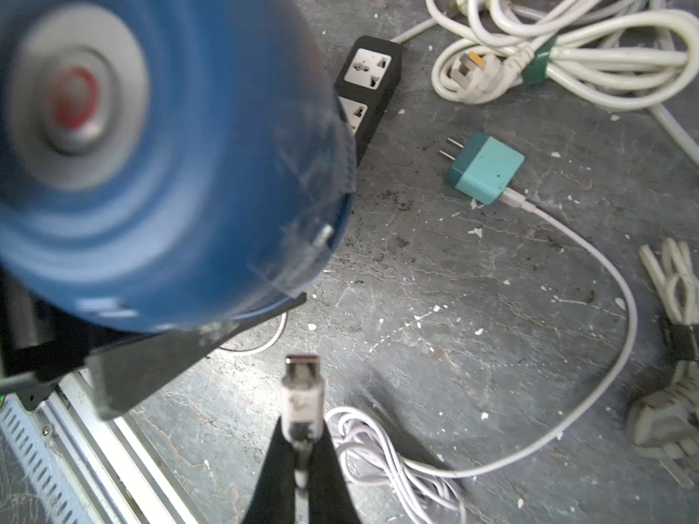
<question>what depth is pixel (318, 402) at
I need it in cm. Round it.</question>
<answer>7</answer>
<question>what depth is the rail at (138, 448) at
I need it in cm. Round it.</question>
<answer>28</answer>
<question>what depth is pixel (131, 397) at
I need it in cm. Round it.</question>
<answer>8</answer>
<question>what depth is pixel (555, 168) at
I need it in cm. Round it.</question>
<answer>28</answer>
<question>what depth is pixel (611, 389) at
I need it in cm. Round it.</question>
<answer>25</answer>
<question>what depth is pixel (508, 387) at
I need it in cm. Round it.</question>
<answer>26</answer>
